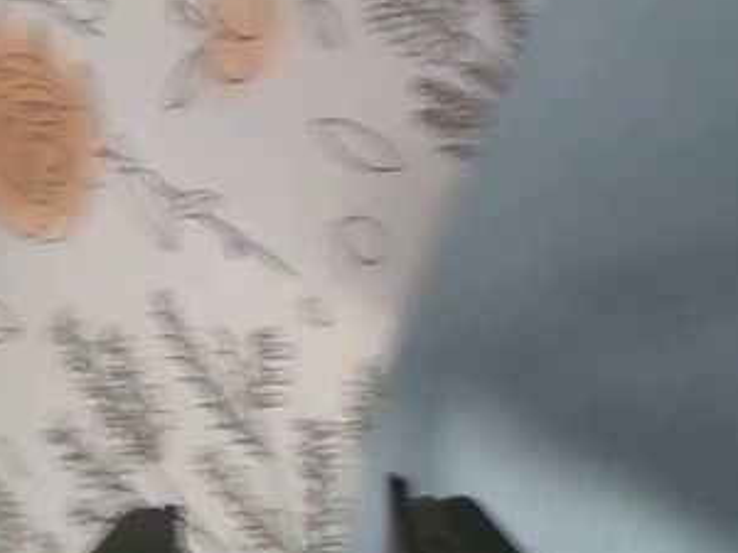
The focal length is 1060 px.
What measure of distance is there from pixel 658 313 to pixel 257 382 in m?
0.053

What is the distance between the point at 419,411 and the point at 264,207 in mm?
31

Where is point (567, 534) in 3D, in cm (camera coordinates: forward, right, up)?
(12.4, 2.2, -2.9)

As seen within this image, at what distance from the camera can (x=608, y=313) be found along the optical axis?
0.377ft

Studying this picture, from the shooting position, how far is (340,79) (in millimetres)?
122

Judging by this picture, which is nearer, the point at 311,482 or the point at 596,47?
the point at 596,47

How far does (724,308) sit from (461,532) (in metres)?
0.040

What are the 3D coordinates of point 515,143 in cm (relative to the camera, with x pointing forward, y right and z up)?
(11.5, 1.6, 1.4)

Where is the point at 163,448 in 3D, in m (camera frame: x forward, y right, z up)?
(0.149, -0.029, -0.024)

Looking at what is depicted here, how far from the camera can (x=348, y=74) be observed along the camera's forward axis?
122 millimetres

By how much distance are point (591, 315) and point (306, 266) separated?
0.116ft

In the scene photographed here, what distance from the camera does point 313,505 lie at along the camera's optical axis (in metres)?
0.140

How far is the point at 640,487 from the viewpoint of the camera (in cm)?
11.8

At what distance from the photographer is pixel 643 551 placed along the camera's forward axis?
4.73 inches

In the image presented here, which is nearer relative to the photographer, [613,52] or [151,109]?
[613,52]

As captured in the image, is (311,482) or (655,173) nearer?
(655,173)

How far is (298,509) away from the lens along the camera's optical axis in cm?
14.1

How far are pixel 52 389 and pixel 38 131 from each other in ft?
0.128

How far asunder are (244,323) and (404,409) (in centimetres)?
2.4

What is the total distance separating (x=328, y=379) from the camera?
0.134m

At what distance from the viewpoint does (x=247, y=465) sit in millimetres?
143
